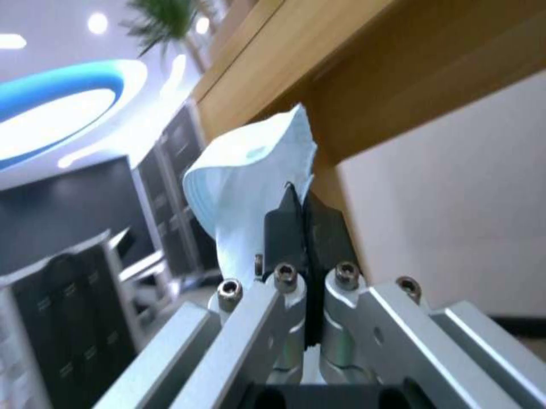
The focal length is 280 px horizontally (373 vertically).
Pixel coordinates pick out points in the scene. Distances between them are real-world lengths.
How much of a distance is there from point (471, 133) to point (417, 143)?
15.1cm

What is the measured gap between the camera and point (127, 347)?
61.44 inches

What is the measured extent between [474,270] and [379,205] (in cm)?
33.9

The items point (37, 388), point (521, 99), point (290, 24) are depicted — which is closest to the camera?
point (290, 24)

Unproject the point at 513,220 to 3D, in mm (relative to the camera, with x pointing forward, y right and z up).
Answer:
(783, 686, -33)

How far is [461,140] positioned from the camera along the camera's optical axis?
2.702ft

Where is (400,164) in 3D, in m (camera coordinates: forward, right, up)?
(0.969, 0.445, 0.106)

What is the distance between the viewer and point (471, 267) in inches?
35.07

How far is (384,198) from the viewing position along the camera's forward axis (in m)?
1.045

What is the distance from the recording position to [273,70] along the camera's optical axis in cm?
38.6

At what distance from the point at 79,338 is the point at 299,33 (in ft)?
5.393

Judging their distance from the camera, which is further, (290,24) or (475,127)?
(475,127)

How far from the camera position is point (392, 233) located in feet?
3.464

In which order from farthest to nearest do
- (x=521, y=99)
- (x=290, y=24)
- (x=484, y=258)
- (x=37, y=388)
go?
1. (x=37, y=388)
2. (x=484, y=258)
3. (x=521, y=99)
4. (x=290, y=24)

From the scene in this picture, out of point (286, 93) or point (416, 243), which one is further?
point (416, 243)

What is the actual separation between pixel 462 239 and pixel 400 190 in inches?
8.76

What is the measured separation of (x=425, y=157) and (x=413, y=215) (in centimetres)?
16.4

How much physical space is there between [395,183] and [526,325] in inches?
19.17

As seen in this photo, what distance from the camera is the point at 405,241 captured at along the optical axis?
1026 mm

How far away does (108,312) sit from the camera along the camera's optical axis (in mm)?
1519

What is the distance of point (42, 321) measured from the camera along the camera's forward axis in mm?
1331

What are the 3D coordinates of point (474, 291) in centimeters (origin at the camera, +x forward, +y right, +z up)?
(90.1, 65.9, -21.5)
